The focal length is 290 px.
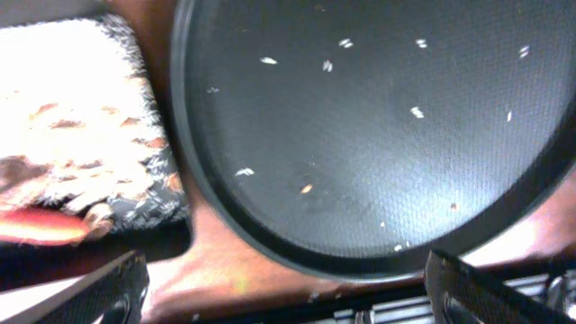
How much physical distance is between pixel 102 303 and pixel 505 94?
1.021 feet

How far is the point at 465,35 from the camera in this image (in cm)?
22.8

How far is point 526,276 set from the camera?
0.339 meters

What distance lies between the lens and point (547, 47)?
240 mm

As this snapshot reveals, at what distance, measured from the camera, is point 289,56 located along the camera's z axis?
217mm

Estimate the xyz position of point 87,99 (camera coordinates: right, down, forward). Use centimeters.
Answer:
(-13.8, -4.4, 19.9)

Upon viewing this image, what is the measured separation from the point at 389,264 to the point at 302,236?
9.8cm

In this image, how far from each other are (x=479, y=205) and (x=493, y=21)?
17.3 centimetres

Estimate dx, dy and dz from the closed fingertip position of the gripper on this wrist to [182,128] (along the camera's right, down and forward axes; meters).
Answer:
(-0.078, -0.059, 0.120)

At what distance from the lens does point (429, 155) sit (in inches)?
10.47

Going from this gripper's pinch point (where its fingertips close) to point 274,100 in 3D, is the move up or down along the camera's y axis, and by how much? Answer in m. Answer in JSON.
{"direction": "up", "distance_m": 0.082}

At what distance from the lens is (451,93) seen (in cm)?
24.5

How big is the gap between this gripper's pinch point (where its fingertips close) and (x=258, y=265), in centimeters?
21.4

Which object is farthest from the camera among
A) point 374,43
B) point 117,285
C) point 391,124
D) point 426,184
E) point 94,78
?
point 426,184

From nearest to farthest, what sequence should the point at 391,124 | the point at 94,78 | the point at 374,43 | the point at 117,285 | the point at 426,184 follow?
the point at 117,285 → the point at 94,78 → the point at 374,43 → the point at 391,124 → the point at 426,184

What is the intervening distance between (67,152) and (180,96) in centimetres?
9.1

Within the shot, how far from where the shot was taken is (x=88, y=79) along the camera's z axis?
199 mm

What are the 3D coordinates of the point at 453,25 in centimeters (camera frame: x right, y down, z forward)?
(12.7, -10.6, 22.4)

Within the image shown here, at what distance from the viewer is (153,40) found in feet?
0.671

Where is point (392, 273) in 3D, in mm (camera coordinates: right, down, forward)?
(107, 113, 299)

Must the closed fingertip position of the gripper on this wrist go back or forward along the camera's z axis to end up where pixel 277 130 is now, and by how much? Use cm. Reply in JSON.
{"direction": "forward", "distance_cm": 14.3}

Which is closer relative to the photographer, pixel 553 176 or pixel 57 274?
pixel 57 274

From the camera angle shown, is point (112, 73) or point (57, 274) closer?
point (112, 73)

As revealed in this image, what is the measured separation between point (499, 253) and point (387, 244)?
14.8 centimetres

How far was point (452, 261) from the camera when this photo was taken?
8.2 centimetres

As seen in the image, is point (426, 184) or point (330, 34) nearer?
point (330, 34)

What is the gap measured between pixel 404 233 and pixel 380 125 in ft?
0.399
